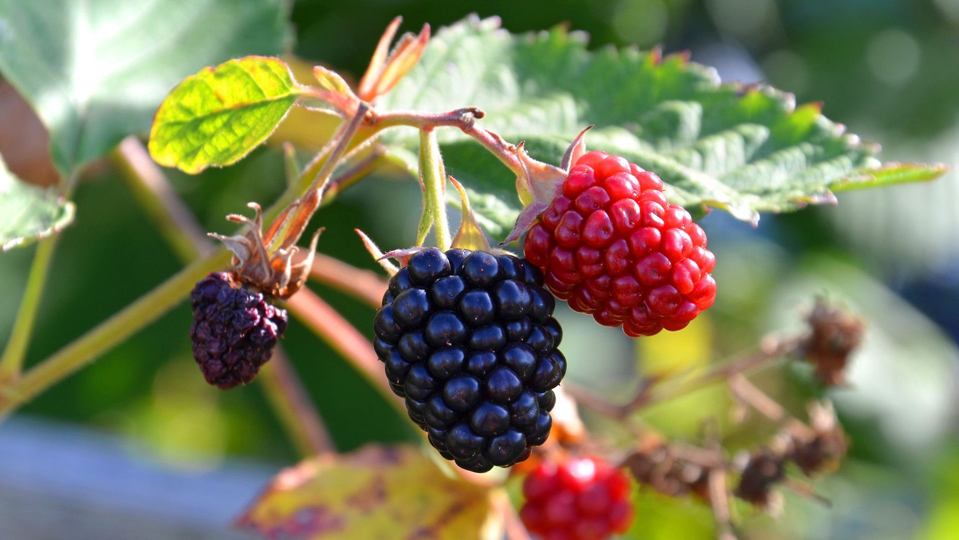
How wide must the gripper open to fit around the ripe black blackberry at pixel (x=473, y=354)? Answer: I'd put it at 17 millimeters.
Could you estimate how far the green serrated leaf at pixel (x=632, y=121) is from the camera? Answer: It's about 156 millimeters away.
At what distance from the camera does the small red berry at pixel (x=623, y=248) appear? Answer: The camera is 125 millimeters from the small red berry at pixel (x=623, y=248).
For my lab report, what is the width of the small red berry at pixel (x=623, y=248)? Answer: It's about 18 millimeters across.
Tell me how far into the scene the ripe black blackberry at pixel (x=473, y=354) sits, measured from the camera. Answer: Estimated at 122 millimeters.
